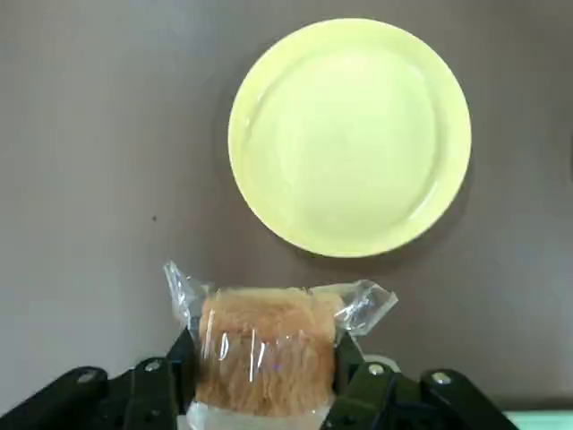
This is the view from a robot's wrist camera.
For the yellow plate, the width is 187 mm.
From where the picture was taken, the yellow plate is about 281 mm away.
